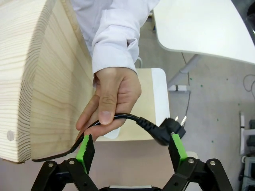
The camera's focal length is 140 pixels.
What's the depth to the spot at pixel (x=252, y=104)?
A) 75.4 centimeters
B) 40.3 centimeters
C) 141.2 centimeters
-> C
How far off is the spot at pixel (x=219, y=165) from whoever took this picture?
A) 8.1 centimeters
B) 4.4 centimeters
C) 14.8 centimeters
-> A
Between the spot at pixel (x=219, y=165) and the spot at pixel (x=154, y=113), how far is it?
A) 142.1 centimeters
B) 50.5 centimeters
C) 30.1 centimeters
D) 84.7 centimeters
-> C
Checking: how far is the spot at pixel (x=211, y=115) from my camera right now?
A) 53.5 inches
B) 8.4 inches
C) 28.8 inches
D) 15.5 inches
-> A
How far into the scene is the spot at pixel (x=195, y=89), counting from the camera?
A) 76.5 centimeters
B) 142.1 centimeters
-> B
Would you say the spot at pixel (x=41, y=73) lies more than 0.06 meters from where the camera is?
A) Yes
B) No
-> A
